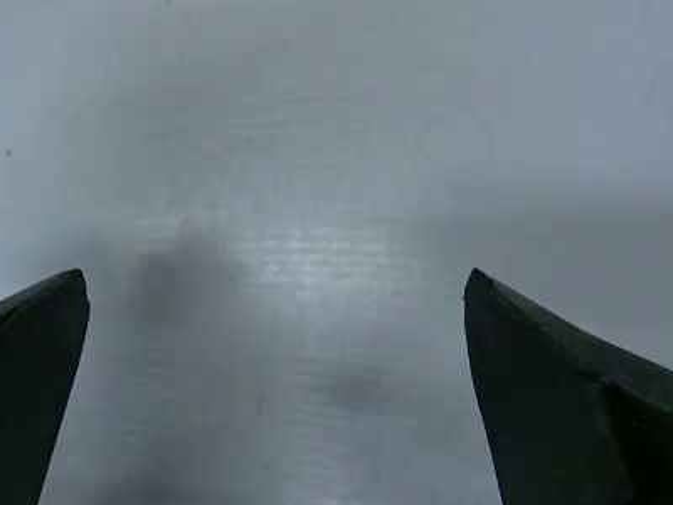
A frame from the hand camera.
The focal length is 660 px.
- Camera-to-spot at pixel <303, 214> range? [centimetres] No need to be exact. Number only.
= 26
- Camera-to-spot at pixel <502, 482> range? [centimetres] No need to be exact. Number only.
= 13
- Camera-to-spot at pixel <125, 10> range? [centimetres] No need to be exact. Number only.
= 30
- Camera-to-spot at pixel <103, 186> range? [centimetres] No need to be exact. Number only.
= 28
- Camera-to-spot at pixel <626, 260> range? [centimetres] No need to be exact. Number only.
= 22
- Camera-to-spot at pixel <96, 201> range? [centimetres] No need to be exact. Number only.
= 28
